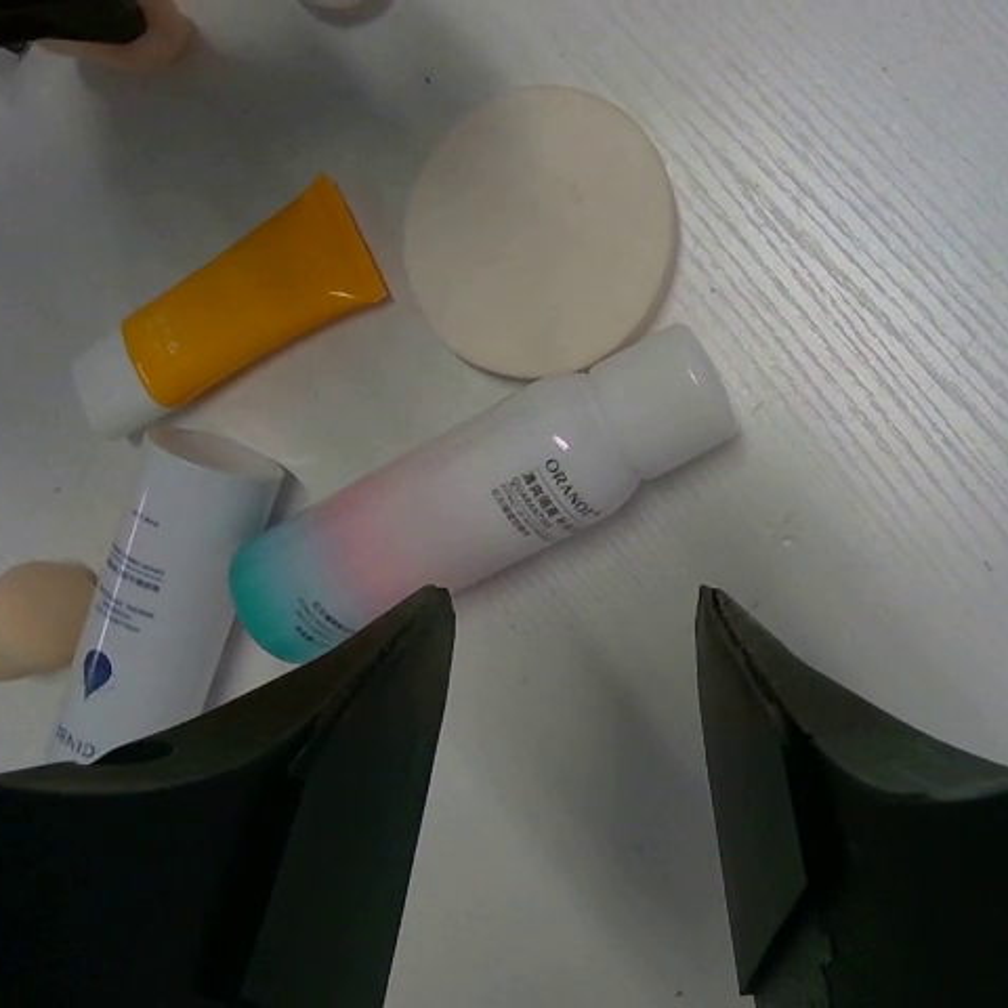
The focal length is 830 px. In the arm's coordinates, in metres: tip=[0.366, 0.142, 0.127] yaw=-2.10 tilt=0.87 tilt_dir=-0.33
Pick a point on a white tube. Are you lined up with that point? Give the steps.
White tube: at (160, 614)
Going straight down, the gripper lands at: (667, 554)
Error right in the picture ≈ -0.157 m
Error up in the picture ≈ -0.020 m
Picture right, in the arm's axes = (cos(yaw), sin(yaw)) = (cos(-2.10), sin(-2.10)) = (-0.505, -0.863)
Picture up, in the arm's axes = (-sin(yaw), cos(yaw)) = (0.863, -0.505)
Move = error right × picture right + error up × picture up = -0.157 × (-0.505, -0.863) + (-0.020) × (0.863, -0.505) = (0.062, 0.146) m
New position = tip + move = (0.366, 0.142) + (0.062, 0.146) = (0.428, 0.288) m
Distance to move = √(0.062² + 0.146²) = 0.159 m
Lined up (within 0.02 m)? 0.159 ≥ 0.02, so no
